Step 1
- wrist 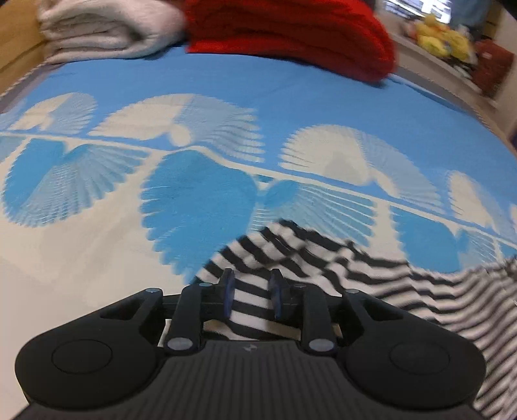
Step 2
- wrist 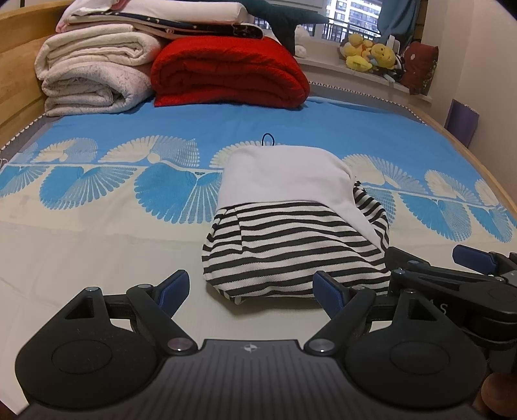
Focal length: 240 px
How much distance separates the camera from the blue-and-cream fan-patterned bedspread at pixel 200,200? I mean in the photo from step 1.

By my estimate, the blue-and-cream fan-patterned bedspread at pixel 200,200 is 248 mm from the camera.

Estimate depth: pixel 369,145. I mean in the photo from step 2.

The depth of pixel 369,145 is 700 mm.

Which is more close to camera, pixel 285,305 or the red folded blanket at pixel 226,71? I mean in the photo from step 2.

Of the red folded blanket at pixel 226,71 and pixel 285,305, the one nearer the lens is pixel 285,305.

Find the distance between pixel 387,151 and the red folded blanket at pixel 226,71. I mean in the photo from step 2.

The actual distance between pixel 387,151 and the red folded blanket at pixel 226,71 is close to 613 mm.

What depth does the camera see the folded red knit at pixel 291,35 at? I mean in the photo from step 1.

The folded red knit at pixel 291,35 is at a depth of 481 mm.

